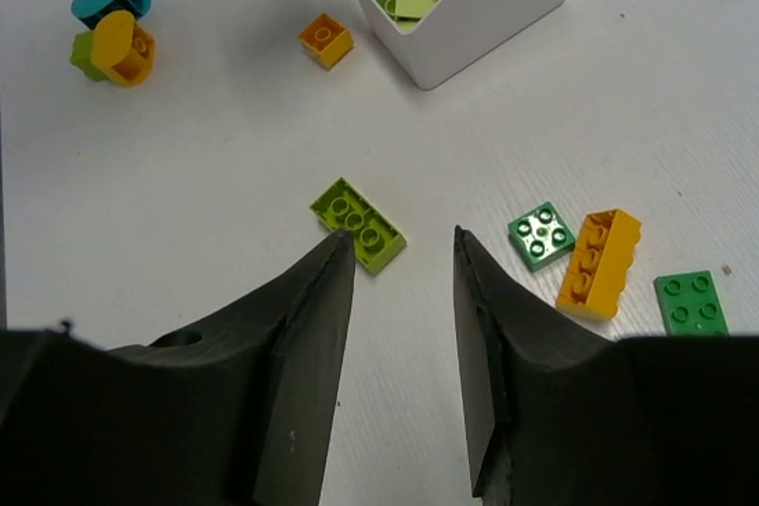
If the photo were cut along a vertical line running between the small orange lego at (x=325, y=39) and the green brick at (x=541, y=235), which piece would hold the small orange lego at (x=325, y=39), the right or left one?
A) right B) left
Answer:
B
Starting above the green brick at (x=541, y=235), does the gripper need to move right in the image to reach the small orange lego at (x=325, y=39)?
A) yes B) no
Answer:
B
